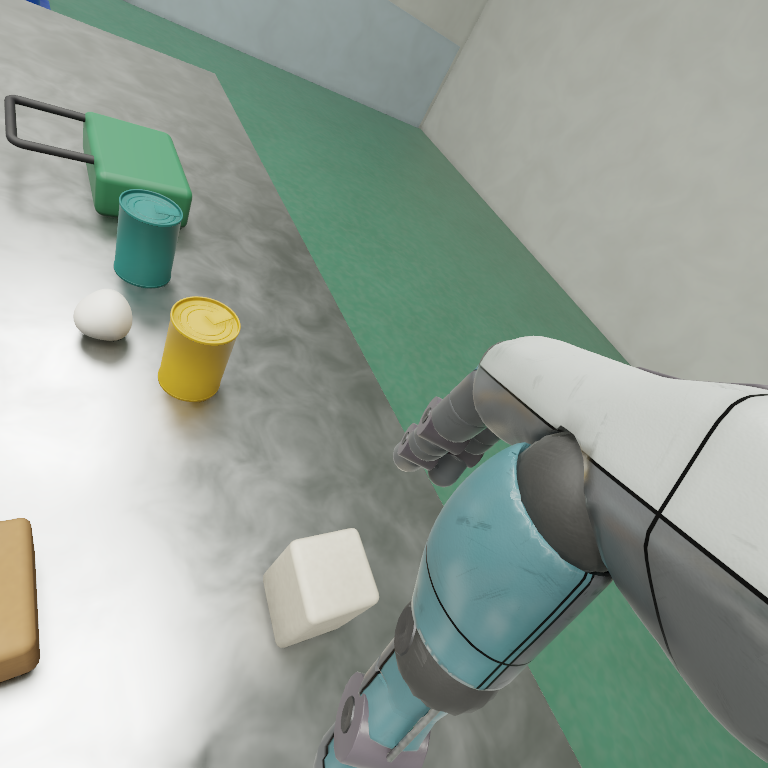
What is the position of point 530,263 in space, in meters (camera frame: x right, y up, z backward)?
(1.378, 1.133, -4.059)

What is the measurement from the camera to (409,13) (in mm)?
4280

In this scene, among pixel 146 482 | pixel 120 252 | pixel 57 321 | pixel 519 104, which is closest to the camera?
pixel 146 482

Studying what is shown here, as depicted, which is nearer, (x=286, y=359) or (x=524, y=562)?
(x=524, y=562)

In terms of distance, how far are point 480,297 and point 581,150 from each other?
1981 millimetres

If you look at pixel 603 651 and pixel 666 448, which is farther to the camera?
pixel 603 651

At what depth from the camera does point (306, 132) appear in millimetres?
3443

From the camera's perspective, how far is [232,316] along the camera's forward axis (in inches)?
16.70

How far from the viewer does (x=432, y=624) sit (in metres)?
0.105

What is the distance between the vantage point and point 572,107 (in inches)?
152.42

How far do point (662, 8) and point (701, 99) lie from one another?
2.735ft

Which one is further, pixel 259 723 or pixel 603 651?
pixel 603 651

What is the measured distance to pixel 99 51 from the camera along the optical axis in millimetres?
827

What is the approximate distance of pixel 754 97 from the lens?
2.912m

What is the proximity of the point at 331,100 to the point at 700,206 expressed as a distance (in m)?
3.433

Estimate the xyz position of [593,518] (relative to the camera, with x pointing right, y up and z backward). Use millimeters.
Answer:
(39, -25, -81)

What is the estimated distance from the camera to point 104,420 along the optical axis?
1.280 feet

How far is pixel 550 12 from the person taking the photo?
3981mm

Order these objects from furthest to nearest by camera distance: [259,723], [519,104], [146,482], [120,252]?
[519,104] > [120,252] > [146,482] > [259,723]

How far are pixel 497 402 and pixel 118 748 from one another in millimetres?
327

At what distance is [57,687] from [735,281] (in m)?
3.966

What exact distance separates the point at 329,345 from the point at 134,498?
1.032 feet

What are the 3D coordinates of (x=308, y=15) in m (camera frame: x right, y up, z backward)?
(-0.688, 3.358, -3.933)
